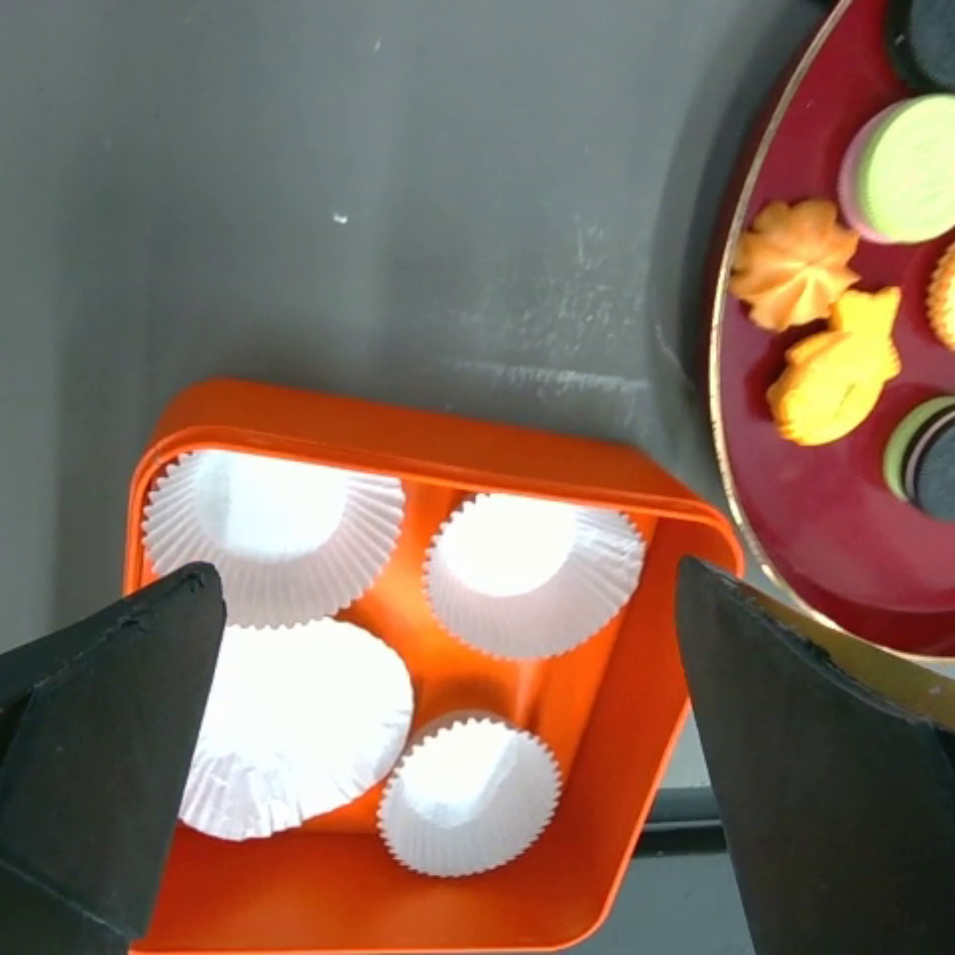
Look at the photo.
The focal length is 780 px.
(1) During a left-to-right gripper sweep in the camera's view, is the cookies at pixel (828, 369) reached before or after the gripper's present spot?
1) before
2) after
Solution: 2
(2) If this photo were placed immediately to the right of another photo, would the box at pixel (649, 655) be closer to the join than to this photo's outer edge?
1) no
2) yes
Solution: 1
(3) After a vertical flip (top swapped with bottom), which half of the image would the part of the box at pixel (649, 655) be in, left or right?
1) left
2) right
Solution: 2
